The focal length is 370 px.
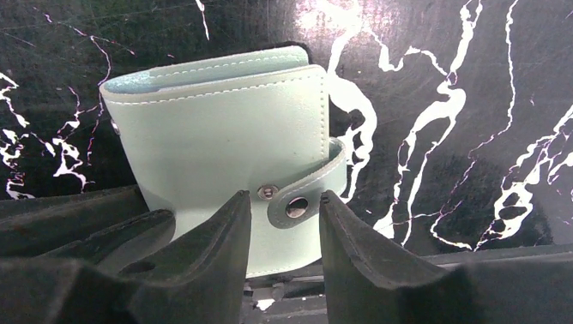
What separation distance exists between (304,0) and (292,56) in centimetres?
2.0

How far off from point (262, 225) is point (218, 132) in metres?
0.05

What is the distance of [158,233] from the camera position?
14.7 centimetres

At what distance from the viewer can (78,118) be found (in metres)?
0.14

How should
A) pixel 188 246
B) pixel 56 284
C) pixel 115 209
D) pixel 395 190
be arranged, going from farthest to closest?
pixel 395 190, pixel 115 209, pixel 188 246, pixel 56 284

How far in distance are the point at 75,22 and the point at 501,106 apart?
17.6 cm

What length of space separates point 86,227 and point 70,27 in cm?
7.6

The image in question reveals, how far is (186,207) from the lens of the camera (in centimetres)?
15.6

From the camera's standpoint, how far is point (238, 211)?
0.12 m

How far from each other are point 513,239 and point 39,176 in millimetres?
256

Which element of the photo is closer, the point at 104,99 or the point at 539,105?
the point at 104,99

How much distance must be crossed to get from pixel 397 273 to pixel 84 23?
0.407 feet

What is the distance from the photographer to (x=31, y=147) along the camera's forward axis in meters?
0.15

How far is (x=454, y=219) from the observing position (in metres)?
0.21

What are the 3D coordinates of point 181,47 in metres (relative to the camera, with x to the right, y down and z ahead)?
(-0.038, -0.041, 0.133)

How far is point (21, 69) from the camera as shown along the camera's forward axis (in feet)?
0.42

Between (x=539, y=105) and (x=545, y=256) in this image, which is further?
(x=545, y=256)

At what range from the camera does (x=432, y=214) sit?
0.20 metres

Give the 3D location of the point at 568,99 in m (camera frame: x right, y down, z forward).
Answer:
(0.132, -0.029, 0.170)

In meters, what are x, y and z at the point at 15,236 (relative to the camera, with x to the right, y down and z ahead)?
(-0.094, 0.026, 0.128)

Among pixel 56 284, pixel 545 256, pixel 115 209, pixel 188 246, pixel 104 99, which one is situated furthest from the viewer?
pixel 545 256

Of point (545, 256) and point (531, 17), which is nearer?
point (531, 17)

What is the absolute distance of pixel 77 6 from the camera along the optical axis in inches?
4.74
